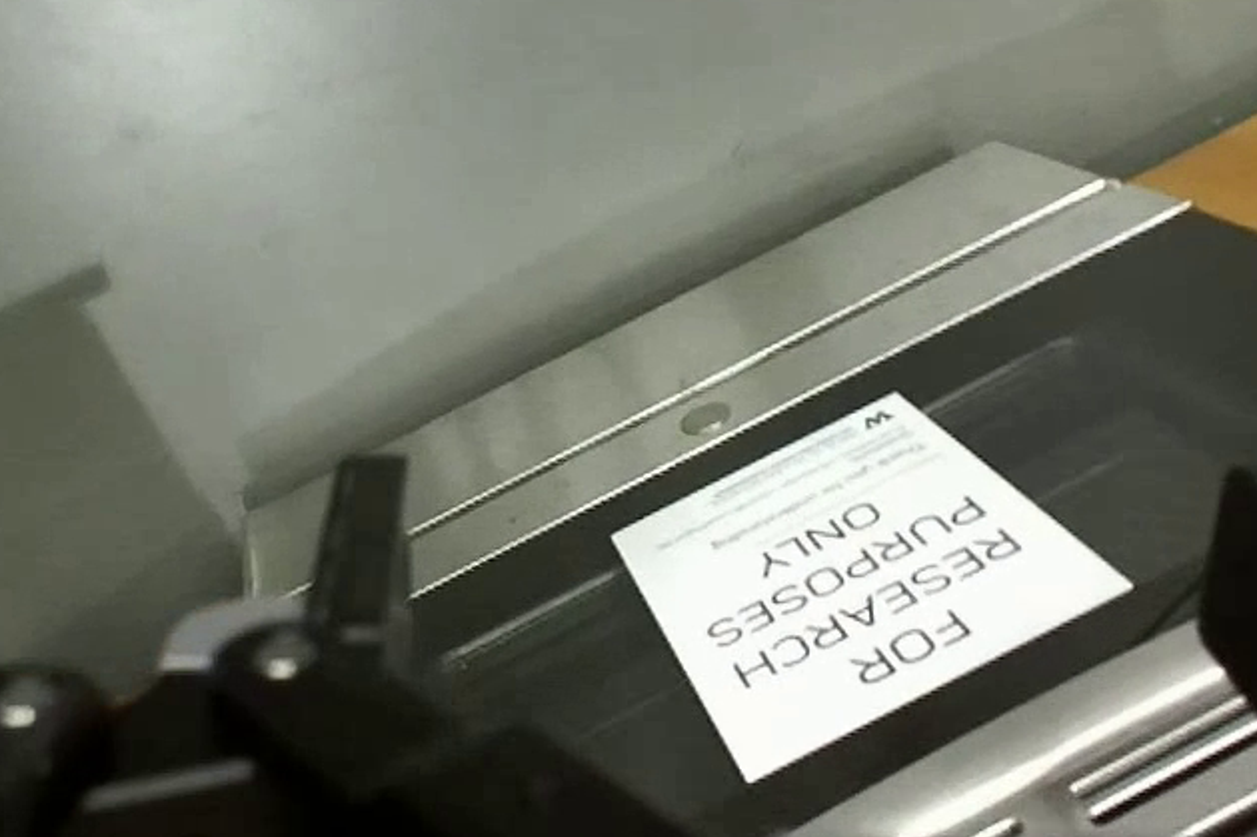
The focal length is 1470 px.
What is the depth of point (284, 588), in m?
1.174
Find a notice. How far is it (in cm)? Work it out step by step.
Location: (862, 566)
Edges: (680, 659), (1015, 489)
Span in the image = √((1015 - 680)² + (659 - 489)²) = 376 px
True span ≈ 21.6 cm
Distance from the camera = focal length · true span / span in the image = 1470 · 21.6 / 376 = 84.4 cm
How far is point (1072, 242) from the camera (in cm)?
108.2
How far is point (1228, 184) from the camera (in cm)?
120.4
